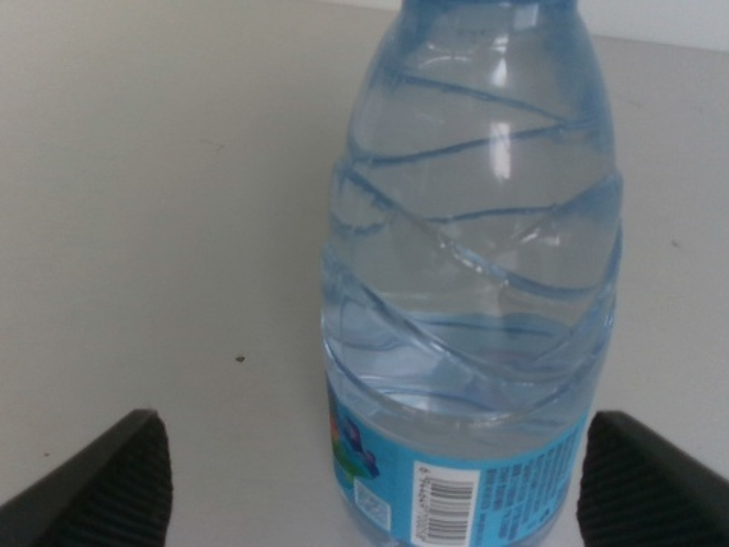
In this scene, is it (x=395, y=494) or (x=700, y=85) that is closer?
(x=395, y=494)

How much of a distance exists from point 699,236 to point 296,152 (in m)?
0.202

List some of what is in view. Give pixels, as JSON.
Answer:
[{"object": "bottle", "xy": [476, 274]}]

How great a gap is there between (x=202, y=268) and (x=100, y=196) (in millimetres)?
86

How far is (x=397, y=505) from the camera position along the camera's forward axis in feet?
0.532

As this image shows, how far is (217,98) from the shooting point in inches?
17.02

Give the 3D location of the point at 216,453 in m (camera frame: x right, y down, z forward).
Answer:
(-0.048, 0.058, 0.220)

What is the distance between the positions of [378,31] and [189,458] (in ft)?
1.287

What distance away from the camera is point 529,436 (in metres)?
0.142

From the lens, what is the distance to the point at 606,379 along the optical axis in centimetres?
24.7

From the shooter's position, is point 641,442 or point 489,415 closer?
point 641,442

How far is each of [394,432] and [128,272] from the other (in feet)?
0.612

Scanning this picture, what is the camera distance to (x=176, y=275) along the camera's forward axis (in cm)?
29.2

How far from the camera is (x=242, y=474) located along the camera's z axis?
0.214 meters

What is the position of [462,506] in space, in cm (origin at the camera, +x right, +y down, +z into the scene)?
(2.2, 5.2, 15.5)

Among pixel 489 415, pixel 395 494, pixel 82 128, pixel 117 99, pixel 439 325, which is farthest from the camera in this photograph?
pixel 117 99

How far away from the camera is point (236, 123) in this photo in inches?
15.89

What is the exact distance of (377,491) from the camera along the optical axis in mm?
165
